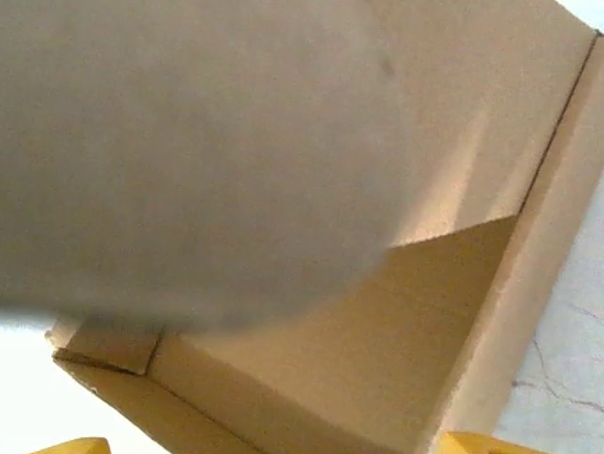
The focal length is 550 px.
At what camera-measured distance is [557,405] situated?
0.549ft

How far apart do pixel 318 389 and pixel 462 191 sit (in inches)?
4.72

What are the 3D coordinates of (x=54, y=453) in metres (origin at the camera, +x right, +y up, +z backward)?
(-0.038, -0.035, -0.079)

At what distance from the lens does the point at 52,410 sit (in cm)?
26.3

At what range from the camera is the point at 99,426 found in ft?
0.803

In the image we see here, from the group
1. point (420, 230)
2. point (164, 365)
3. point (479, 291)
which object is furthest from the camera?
point (164, 365)

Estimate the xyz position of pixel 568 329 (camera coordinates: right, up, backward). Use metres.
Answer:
(0.083, -0.032, -0.175)

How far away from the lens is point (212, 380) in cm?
22.5

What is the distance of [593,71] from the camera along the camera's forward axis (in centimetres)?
14.6

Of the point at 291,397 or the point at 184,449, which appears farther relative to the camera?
the point at 291,397

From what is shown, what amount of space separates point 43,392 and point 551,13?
27.3cm

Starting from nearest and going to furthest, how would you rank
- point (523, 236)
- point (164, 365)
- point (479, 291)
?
point (523, 236), point (479, 291), point (164, 365)

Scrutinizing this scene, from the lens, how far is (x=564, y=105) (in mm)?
142

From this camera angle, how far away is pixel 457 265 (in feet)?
0.650

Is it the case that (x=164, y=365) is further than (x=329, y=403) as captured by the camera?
Yes

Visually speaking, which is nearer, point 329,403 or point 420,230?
point 420,230

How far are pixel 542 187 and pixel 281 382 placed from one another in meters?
0.120

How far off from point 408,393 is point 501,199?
0.090m

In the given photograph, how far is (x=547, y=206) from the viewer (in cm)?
14.1

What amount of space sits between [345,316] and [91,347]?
0.342ft

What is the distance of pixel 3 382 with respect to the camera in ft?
0.949

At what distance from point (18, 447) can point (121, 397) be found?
11.2 centimetres

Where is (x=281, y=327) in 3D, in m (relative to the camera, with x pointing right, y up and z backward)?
(-0.008, -0.041, -0.221)
